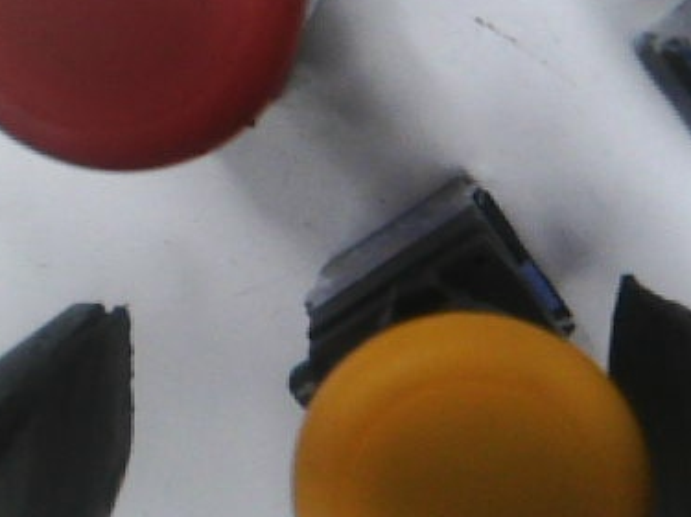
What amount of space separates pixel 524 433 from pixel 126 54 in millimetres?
56

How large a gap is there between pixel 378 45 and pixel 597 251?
56 millimetres

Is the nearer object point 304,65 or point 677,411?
point 677,411

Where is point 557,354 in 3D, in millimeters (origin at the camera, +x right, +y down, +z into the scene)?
(22, 10, 97)

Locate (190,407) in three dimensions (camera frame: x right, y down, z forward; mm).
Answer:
(-30, 28, 181)

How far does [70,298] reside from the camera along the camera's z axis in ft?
0.58

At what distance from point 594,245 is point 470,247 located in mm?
46

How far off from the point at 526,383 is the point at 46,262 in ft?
0.36

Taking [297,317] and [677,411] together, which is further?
[297,317]

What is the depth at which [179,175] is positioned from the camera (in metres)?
0.17

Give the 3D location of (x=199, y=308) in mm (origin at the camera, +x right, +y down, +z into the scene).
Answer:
(-28, 9, 176)

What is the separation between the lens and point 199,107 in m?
0.09

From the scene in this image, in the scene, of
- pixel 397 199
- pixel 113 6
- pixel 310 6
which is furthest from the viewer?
pixel 397 199

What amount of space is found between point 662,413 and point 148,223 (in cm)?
10.2

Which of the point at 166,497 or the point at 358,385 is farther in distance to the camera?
the point at 166,497

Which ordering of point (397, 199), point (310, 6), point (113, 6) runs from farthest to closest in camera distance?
point (397, 199), point (310, 6), point (113, 6)

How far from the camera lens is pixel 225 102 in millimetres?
90

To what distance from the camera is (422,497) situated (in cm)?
9.8

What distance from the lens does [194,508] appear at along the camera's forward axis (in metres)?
0.19

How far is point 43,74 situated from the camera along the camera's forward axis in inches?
3.49

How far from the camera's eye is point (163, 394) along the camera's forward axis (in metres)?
0.18

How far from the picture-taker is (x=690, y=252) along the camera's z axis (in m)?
0.17

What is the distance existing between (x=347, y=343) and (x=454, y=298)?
0.02m
